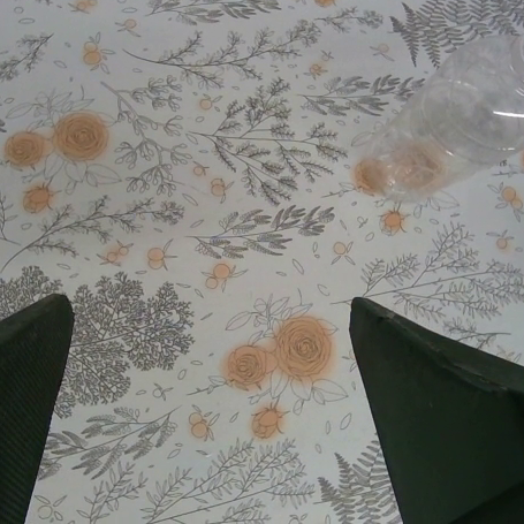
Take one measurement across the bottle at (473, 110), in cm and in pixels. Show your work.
Physical span: about 6.5 cm
Opposite edges: (447, 59), (499, 162)
Span in the image = sqrt((499 - 447)^2 + (162 - 59)^2) = 115 px
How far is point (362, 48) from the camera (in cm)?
37.2
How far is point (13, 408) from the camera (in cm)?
10.8
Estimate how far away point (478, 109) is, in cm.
23.7
